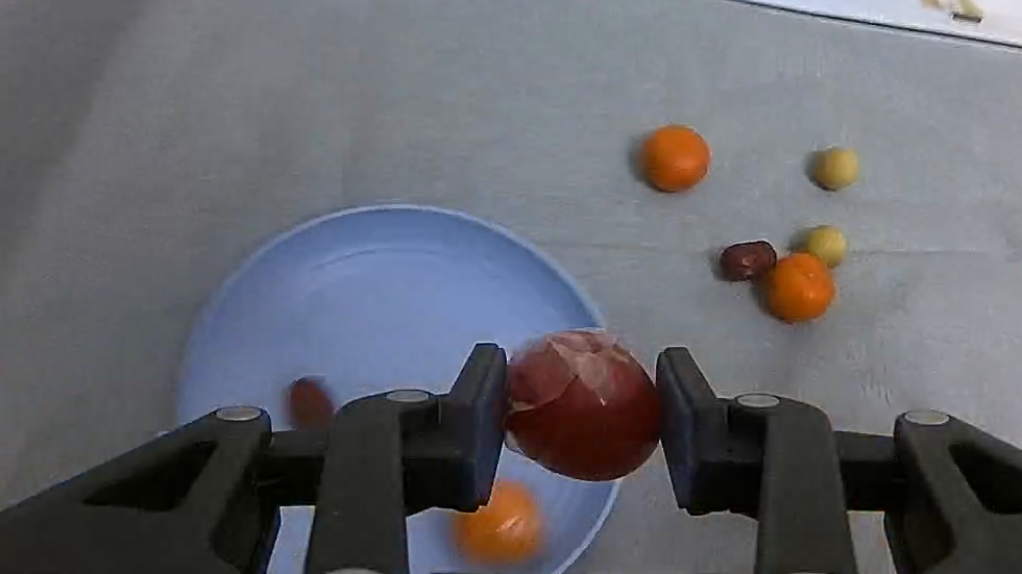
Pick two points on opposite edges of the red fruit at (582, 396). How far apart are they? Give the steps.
Real size ≈ 2.8 cm
Opposite edges: (582, 330), (582, 479)
Size in the image = 479 − 330 = 149 px
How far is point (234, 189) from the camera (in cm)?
38.5
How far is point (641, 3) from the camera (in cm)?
52.5
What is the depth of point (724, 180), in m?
0.456
